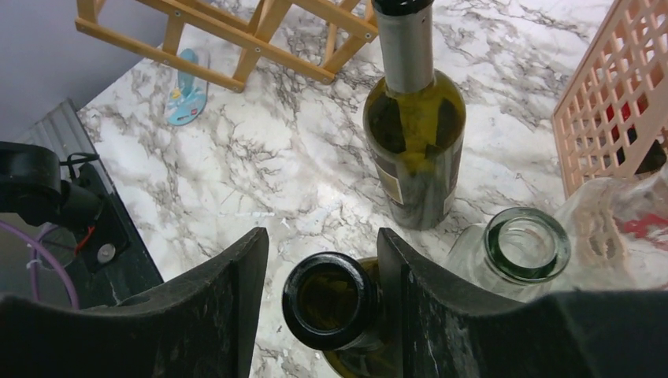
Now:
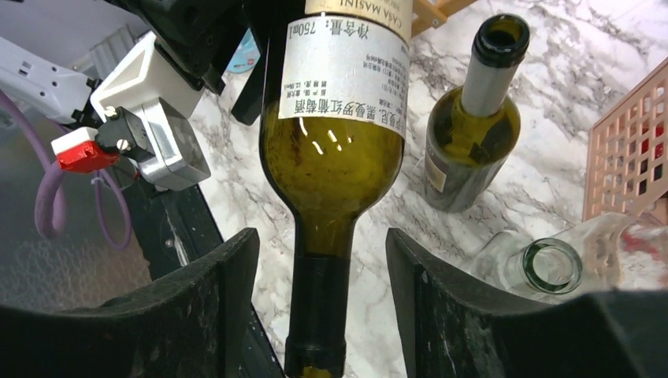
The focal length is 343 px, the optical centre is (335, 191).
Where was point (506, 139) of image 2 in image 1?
[449, 121]
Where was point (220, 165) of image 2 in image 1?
[168, 223]
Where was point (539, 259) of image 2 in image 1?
[510, 241]
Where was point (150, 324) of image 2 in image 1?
on the gripper
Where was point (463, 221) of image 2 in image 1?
[439, 237]
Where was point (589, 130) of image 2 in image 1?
[551, 117]
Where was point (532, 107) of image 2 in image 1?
[487, 105]
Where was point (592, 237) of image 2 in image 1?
[579, 211]
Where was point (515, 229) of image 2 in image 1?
hidden
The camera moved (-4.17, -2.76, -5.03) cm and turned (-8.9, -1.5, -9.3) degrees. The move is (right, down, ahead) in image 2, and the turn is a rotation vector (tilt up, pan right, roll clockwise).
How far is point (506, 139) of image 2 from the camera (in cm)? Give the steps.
In image 1: (449, 121)
Lens distortion: small
Without the rotation = (449, 121) rotated by (8.9, 1.5, 9.3) degrees = (479, 84)
Parallax in y = 84 − 139 = -55 px
Pixels from centre = 84 − 191 = -107 px
Depth = (focal length × move down − pixels from centre × move ahead) ÷ parallax = (343 × (-2.76) − (-107) × (-5.03)) ÷ (-55) = (-946.68 − 538.21) ÷ (-55) = -1484.89 ÷ (-55) = 27.0 cm
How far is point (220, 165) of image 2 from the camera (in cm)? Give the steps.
In image 1: (168, 223)
Lens distortion: small
Without the rotation = (168, 223) rotated by (8.9, 1.5, 9.3) degrees = (180, 143)
Parallax in x = 180 − 220 = -40 px
Pixels from centre = 180 − 335 = -155 px
Depth = (focal length × move right − pixels from centre × move ahead) ÷ parallax = (343 × (-4.17) − (-155) × (-5.03)) ÷ (-40) = (-1430.31 − 779.65) ÷ (-40) = -2209.96 ÷ (-40) = 55.2 cm
